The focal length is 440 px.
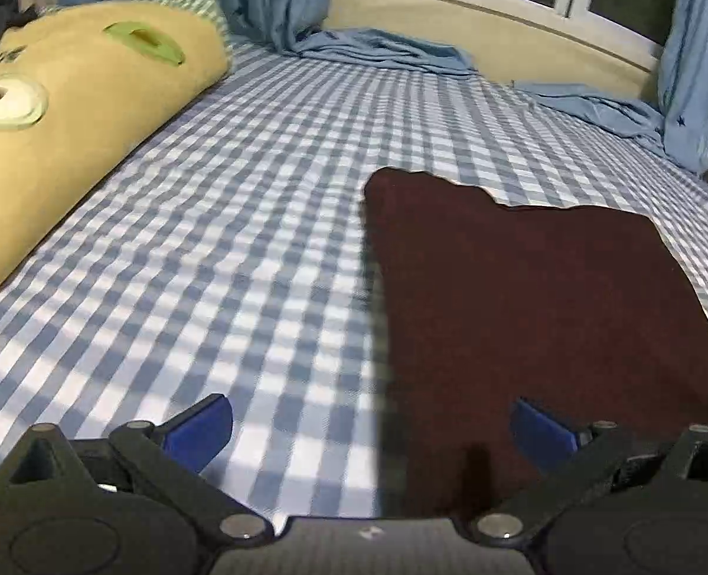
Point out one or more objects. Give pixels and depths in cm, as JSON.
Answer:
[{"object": "checked sheet", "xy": [226, 237], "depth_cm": 37.1}]

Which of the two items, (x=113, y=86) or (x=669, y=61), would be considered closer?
(x=113, y=86)

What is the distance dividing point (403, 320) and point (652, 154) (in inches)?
44.46

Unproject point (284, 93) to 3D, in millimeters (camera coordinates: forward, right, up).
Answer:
(757, -132, 362)

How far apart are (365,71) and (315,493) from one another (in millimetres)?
1062

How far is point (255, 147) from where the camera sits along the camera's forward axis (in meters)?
0.540

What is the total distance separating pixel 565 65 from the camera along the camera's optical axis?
1212 millimetres

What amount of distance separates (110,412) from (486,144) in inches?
26.41

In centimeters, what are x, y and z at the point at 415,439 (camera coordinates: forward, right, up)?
(19.8, 2.9, -7.2)

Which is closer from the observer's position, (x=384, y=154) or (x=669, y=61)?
(x=384, y=154)

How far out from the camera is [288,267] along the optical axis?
351mm

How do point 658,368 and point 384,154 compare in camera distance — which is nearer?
point 658,368

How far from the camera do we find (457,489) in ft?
0.579

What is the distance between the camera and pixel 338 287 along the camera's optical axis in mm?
340

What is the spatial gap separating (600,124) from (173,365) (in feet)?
4.201

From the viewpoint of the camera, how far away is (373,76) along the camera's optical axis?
98.9 centimetres

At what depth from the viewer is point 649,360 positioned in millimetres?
254

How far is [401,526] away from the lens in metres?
0.061
